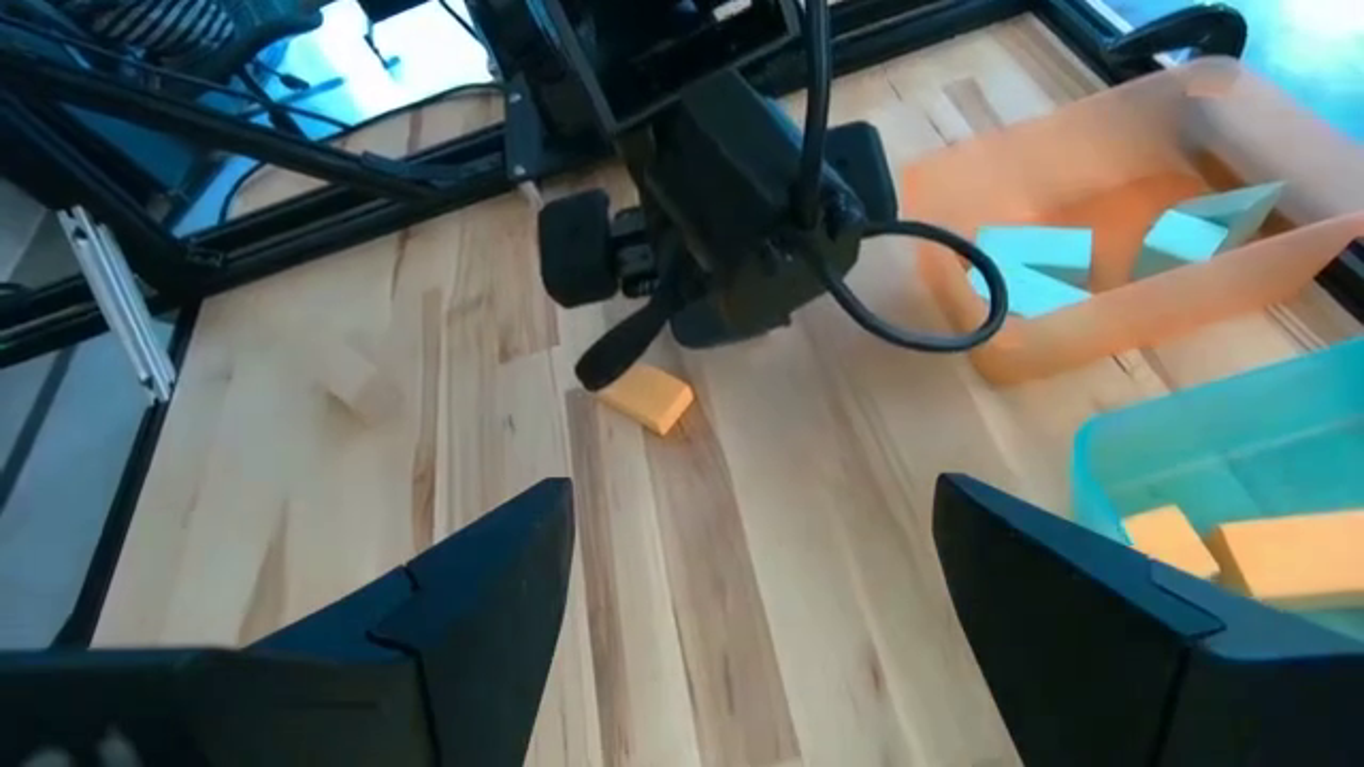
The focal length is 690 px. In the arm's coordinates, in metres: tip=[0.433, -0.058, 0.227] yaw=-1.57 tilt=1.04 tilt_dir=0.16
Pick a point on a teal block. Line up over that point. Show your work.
Teal block: at (1239, 209)
Spot straight below the gripper: (860, 760)
Gap right in the picture ≈ 0.232 m
Gap up in the picture ≈ 0.243 m
Picture right, in the arm's axes = (cos(yaw), sin(yaw)) = (cos(-1.57), sin(-1.57)) = (0.001, -1.000)
Picture up, in the arm's axes = (-sin(yaw), cos(yaw)) = (1.000, 0.001)
Move = gap right × picture right + gap up × picture up = 0.232 × (0.001, -1.000) + 0.243 × (1.000, 0.001) = (0.243, -0.232) m
Goal = tip + move = (0.433, -0.058) + (0.243, -0.232) = (0.676, -0.290) m
Distance to move = √(0.243² + (-0.232)²) = 0.336 m
Lined up already (within 0.02 m)? 0.336 ≥ 0.02, so no
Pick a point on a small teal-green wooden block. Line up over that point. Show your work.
Small teal-green wooden block: at (1038, 254)
Spot straight below the gripper: (860, 760)
Gap right in the picture ≈ 0.134 m
Gap up in the picture ≈ 0.243 m
Picture right, in the arm's axes = (cos(yaw), sin(yaw)) = (cos(-1.57), sin(-1.57)) = (0.001, -1.000)
Picture up, in the arm's axes = (-sin(yaw), cos(yaw)) = (1.000, 0.001)
Move = gap right × picture right + gap up × picture up = 0.134 × (0.001, -1.000) + 0.243 × (1.000, 0.001) = (0.243, -0.134) m
Goal = tip + move = (0.433, -0.058) + (0.243, -0.134) = (0.676, -0.192) m
Distance to move = √(0.243² + (-0.134)²) = 0.277 m
Lined up already (within 0.02 m)? 0.277 ≥ 0.02, so no
